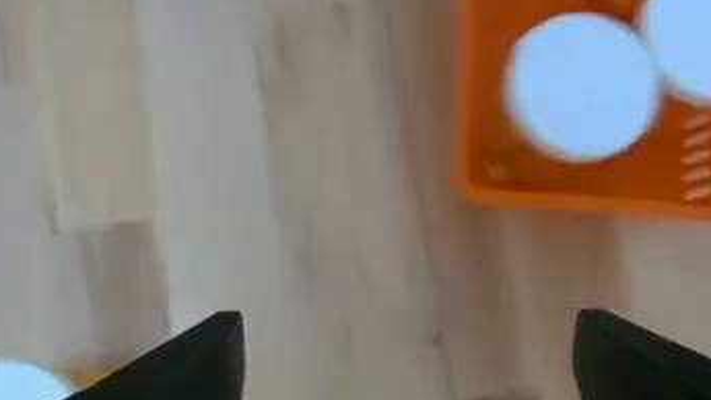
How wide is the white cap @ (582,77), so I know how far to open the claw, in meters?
About 0.046 meters.

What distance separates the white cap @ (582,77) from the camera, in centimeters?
About 19.8 centimeters.

